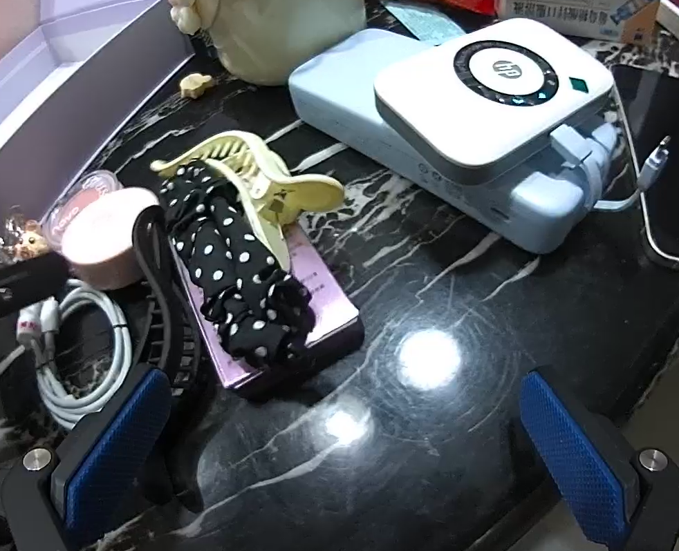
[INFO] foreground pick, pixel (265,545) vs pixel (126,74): Pixel (265,545)
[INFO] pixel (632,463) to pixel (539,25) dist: 18cm
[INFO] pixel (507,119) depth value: 13cm
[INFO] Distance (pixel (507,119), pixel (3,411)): 26cm
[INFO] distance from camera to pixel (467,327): 15cm
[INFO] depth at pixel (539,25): 16cm
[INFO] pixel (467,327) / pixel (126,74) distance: 26cm
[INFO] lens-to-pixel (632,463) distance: 6cm
